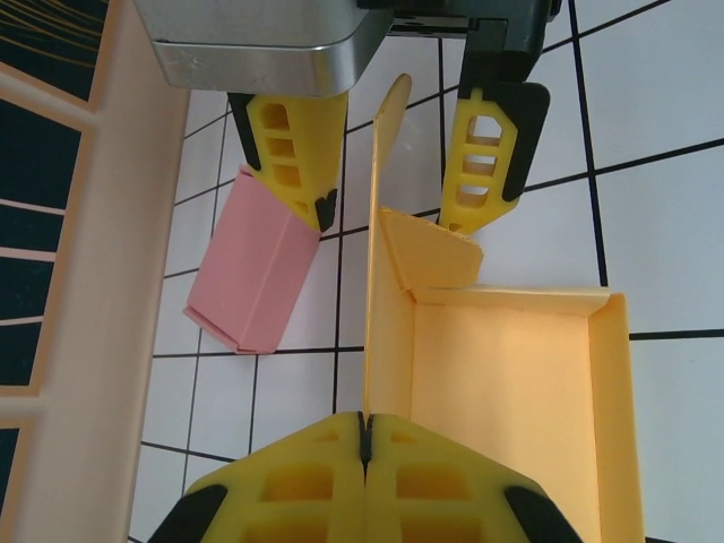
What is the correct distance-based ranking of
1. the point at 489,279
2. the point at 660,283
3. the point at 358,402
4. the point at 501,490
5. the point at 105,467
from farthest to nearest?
1. the point at 105,467
2. the point at 358,402
3. the point at 489,279
4. the point at 660,283
5. the point at 501,490

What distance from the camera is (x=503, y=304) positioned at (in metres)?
0.251

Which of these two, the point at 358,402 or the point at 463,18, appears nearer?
the point at 463,18

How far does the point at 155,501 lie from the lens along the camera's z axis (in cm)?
47.8

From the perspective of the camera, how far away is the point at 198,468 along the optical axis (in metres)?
0.443

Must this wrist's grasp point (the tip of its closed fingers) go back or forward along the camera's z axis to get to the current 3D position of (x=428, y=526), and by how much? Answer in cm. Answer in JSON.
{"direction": "back", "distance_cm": 3.6}

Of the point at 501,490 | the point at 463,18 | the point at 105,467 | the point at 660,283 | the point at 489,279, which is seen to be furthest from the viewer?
the point at 105,467

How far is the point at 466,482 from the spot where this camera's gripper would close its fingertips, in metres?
0.031

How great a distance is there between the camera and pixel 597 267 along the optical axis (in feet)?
0.842

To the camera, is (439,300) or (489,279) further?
(489,279)

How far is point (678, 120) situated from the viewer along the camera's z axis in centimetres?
24.6

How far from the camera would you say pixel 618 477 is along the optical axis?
0.212 m

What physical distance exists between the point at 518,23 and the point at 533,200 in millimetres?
189

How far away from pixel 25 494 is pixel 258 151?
0.512 metres

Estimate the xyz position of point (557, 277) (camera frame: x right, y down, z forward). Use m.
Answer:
(0.120, 0.002, 0.270)

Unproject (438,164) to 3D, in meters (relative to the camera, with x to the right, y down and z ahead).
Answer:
(0.060, -0.084, 0.344)

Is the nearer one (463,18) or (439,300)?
(463,18)

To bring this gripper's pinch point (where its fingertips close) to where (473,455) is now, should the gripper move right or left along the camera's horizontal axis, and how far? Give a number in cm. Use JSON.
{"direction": "right", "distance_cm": 1.7}

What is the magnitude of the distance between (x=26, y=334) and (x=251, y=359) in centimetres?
26.5

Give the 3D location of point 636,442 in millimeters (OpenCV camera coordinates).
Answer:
(130, 79, 208)

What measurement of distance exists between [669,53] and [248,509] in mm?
319

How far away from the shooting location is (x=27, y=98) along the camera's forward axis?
1.685ft

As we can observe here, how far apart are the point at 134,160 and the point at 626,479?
0.633 meters

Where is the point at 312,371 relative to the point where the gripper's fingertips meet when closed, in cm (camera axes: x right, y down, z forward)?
(-4.1, 4.8, 28.4)

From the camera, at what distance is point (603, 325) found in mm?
233

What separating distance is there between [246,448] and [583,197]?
346 mm

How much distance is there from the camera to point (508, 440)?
0.236m
